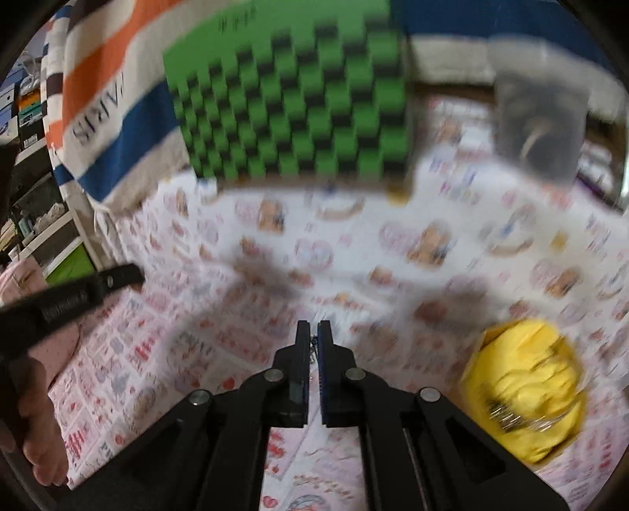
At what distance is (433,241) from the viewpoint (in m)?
0.15

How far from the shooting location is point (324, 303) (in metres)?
0.24

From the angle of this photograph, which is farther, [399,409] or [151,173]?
[151,173]

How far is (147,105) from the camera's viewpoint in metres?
0.18

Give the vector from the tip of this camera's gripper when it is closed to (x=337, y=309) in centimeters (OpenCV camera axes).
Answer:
(2.3, 0.7, 10.6)

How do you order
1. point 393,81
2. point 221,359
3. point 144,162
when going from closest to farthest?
point 393,81 → point 221,359 → point 144,162

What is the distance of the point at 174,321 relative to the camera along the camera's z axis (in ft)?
0.81

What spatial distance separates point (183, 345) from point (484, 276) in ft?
0.93

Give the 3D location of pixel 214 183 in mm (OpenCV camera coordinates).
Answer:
(-95, -79, 210)

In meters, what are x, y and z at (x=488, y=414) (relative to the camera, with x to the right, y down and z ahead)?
(0.115, 0.097, 0.103)

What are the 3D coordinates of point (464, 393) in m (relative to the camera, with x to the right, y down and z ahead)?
(0.095, 0.080, 0.113)

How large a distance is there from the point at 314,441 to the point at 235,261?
203mm

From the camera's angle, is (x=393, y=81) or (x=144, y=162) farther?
(x=144, y=162)

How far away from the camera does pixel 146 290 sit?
31.5 cm

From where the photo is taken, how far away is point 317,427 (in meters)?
0.14

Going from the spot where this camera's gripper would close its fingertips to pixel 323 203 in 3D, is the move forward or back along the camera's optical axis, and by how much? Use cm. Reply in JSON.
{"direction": "forward", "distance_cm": 4.6}

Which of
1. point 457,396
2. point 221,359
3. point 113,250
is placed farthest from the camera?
point 113,250

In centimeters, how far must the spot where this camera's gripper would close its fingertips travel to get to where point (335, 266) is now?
8.8

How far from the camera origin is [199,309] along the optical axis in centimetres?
26.1

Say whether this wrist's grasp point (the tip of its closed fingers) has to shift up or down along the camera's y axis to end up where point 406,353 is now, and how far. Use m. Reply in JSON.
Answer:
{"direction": "down", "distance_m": 0.038}

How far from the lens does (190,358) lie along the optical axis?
0.20 m

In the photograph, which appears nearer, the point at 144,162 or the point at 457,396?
the point at 457,396

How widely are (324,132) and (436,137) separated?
5.89 inches

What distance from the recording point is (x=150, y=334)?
234 millimetres

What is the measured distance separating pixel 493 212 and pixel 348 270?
125 millimetres

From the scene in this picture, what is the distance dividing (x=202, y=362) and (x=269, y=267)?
0.390 feet

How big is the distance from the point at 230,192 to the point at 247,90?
0.10 metres
